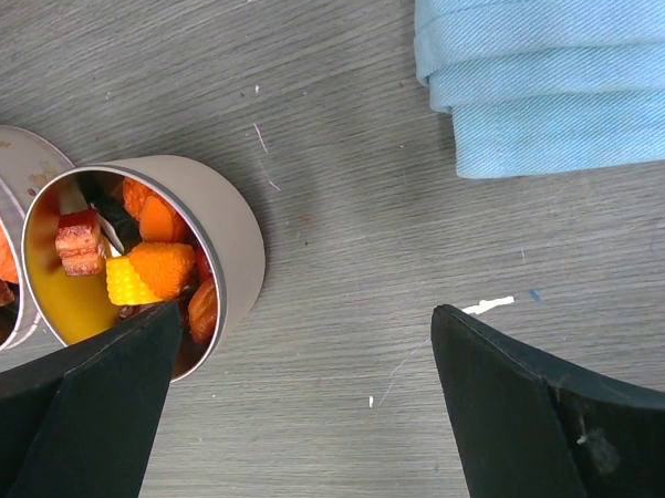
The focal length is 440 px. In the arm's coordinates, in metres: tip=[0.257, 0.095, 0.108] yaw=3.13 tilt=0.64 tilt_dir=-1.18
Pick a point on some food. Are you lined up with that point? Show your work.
Food: pixel (79, 241)
Spot straight below the gripper: (357, 243)
Error right in the picture ≈ -0.139 m
Error up in the picture ≈ 0.004 m
Picture right, in the arm's axes = (cos(yaw), sin(yaw)) = (cos(3.13), sin(3.13)) = (-1.000, 0.012)
Picture up, in the arm's axes = (-sin(yaw), cos(yaw)) = (-0.012, -1.000)
Move = error right × picture right + error up × picture up = -0.139 × (-1.000, 0.012) + 0.004 × (-0.012, -1.000) = (0.139, -0.006) m
New position = tip + move = (0.257, 0.095) + (0.139, -0.006) = (0.396, 0.089) m
Distance to move = √(0.139² + (-0.006)²) = 0.139 m
Lined up (within 0.02 m)? 0.139 ≥ 0.02, so no
